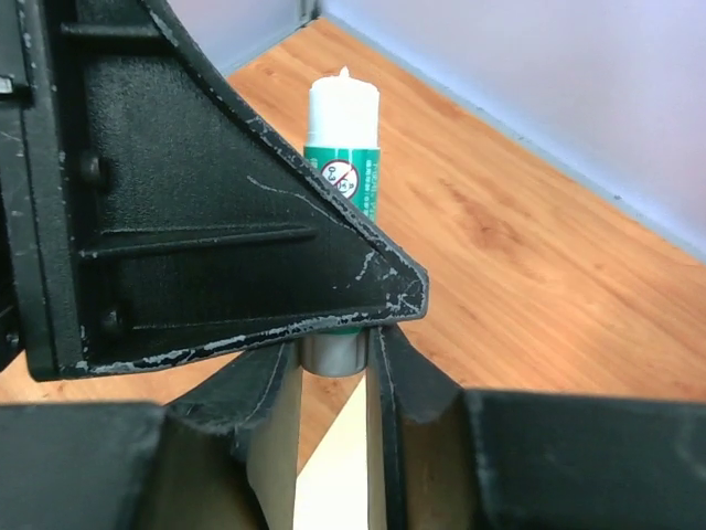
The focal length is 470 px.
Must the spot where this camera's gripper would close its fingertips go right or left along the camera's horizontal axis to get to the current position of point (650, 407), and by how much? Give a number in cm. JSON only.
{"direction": "right", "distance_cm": 3.4}

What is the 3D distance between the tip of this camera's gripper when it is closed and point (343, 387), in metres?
0.358

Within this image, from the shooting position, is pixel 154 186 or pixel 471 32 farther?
pixel 471 32

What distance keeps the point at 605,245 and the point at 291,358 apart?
60.3 cm

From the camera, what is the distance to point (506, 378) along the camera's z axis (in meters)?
0.513

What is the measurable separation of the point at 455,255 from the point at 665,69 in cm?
30.2

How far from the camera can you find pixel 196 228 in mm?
98

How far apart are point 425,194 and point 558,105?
21.6 centimetres

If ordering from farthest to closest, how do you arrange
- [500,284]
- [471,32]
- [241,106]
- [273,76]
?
[273,76] > [471,32] > [500,284] > [241,106]

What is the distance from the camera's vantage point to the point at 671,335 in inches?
21.92

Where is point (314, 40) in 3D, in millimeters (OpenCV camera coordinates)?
(-61, -353, 737)

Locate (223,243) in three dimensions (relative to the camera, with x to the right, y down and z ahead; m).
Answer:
(-0.027, -0.004, 0.098)

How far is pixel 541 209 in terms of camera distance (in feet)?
2.051

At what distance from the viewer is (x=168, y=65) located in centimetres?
8.8

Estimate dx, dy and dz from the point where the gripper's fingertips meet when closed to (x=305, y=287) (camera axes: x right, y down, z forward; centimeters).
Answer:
(0.1, -1.2, -3.8)

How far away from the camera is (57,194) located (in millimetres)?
76

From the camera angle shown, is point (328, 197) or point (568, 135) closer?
point (328, 197)

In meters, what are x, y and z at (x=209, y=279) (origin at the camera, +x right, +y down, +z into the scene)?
(-0.031, 0.003, 0.102)

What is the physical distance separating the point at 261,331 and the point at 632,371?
54.7 centimetres

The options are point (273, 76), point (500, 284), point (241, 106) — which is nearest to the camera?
point (241, 106)

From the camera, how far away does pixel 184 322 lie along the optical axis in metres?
0.102

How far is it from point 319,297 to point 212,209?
32 mm

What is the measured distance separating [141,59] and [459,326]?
48.8cm

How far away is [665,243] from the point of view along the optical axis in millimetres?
619

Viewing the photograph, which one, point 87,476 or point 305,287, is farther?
point 305,287

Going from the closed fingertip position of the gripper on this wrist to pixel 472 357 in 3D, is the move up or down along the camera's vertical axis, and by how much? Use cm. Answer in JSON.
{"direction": "down", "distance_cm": 8.3}

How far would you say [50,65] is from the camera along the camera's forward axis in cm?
7.2
